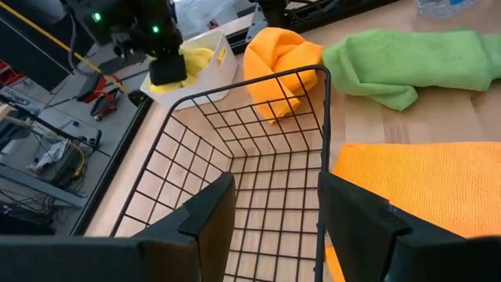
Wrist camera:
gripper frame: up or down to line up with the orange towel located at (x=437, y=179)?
It's down.
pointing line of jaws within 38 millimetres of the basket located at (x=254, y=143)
No.
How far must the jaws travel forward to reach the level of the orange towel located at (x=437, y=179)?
117 millimetres forward.
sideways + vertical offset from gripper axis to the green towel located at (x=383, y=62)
Move 155 millimetres to the right and 44 millimetres up.
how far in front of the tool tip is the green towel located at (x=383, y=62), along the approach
237 millimetres from the fingertips.
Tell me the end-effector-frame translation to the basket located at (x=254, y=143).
The hand-frame displacement from the fingertips to the basket located at (x=254, y=143) is 8 millimetres to the left, 81 millimetres down and 281 millimetres forward.
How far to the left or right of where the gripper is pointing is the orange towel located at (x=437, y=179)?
Something like 165 millimetres to the right.
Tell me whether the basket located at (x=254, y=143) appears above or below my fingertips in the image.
The basket located at (x=254, y=143) appears above the fingertips in the image.
